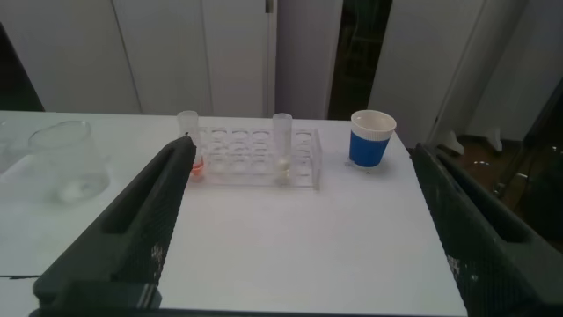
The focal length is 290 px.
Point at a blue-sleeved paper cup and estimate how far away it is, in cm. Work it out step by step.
Location: (374, 124)
Edges: (371, 166), (374, 110)
Apparent span = sqrt((374 - 371)^2 + (166 - 110)^2) = 56 px
Physical span ≈ 10.4 cm
Distance = focal length * physical span / apparent span = 290 * 10.4 / 56 = 53.9 cm
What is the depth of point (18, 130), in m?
0.614
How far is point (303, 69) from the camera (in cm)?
129.1
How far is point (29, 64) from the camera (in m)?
1.179
